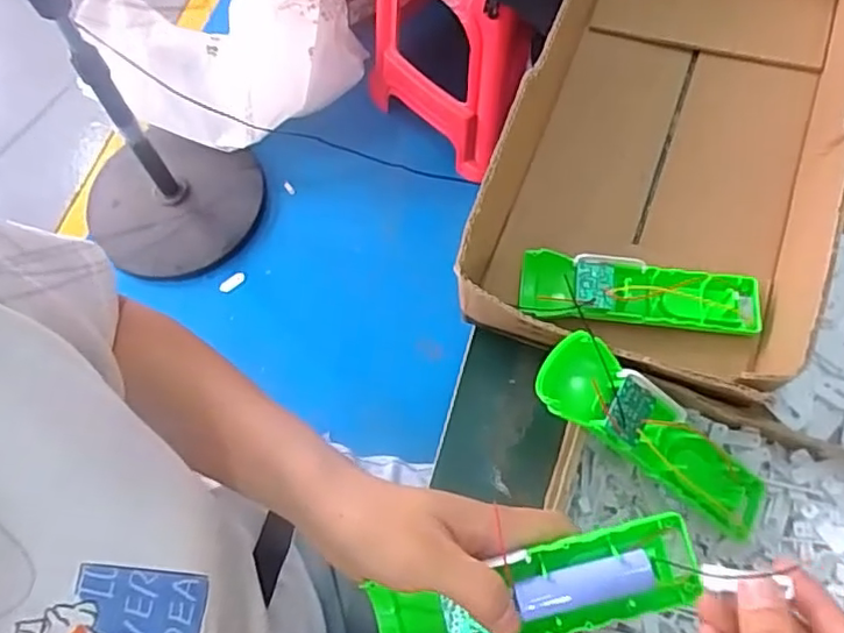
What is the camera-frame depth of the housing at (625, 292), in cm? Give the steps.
Edges: (518, 283), (761, 309)
Actual span parallel to the image plane ~ 17.6 cm
Apparent span = sqrt((761 - 518)**2 + (309 - 283)**2) = 244 px
Focal length ~ 680 px
Distance = focal length * actual span / apparent span = 680 * 17.6 / 244 = 49.0 cm
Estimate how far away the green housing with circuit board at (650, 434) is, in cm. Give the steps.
Edges: (546, 356), (763, 506)
Actual span parallel to the image plane ~ 16.1 cm
Apparent span = sqrt((763 - 546)**2 + (506 - 356)**2) = 264 px
Distance = focal length * actual span / apparent span = 680 * 16.1 / 264 = 41.5 cm
